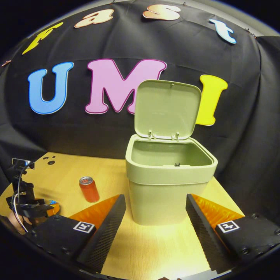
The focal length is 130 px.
- distance camera to the can located at (89, 189): 15.5 in
- the bin located at (170, 182) observed depth: 8.9 in
- Distance (the can located at (89, 189), the surface at (142, 51)): 25.9 in
- the surface at (155, 238) depth (from camera): 10.6 in
